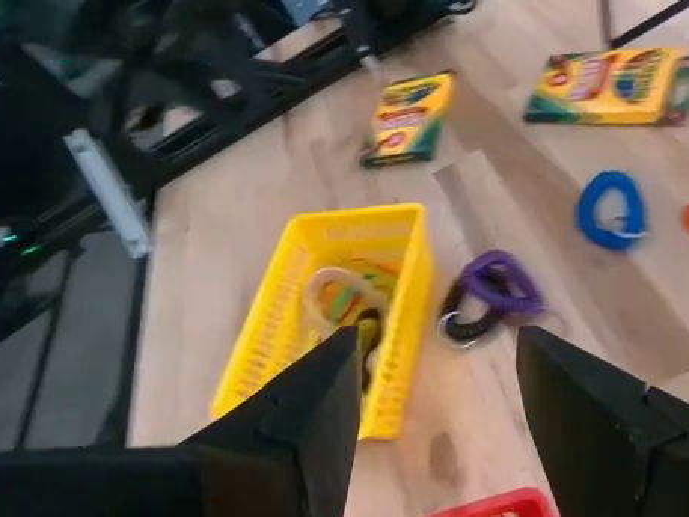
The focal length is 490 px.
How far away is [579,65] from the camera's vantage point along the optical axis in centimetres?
37.2

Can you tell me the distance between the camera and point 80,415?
1821 millimetres

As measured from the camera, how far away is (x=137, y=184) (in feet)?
2.048

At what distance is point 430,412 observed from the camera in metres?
0.296

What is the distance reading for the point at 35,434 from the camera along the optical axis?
190.1 centimetres

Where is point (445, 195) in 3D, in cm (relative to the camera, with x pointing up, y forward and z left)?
(5.1, 38.7, -8.2)

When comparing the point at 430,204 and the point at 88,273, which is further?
the point at 88,273

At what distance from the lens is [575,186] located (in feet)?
1.081

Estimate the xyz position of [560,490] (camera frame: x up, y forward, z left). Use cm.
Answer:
(-4.0, 8.1, -3.7)

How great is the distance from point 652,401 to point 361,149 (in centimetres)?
42.9

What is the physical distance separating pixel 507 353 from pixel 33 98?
20.76 inches

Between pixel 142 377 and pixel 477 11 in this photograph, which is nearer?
pixel 142 377

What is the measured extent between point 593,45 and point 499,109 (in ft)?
0.311

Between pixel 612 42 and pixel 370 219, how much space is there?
0.852 feet

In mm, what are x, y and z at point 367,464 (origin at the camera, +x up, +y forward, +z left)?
(-126, 299, -14)

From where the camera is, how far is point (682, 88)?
1.060 feet

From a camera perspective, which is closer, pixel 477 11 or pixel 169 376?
pixel 169 376

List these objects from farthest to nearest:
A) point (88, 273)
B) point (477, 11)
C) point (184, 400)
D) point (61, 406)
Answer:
point (88, 273)
point (61, 406)
point (477, 11)
point (184, 400)

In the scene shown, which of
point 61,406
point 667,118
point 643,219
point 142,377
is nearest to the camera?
point 643,219

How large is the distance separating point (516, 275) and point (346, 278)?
125 mm

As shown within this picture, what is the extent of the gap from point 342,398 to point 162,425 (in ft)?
1.221

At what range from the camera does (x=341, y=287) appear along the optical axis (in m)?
0.372

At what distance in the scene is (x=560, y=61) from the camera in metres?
0.387
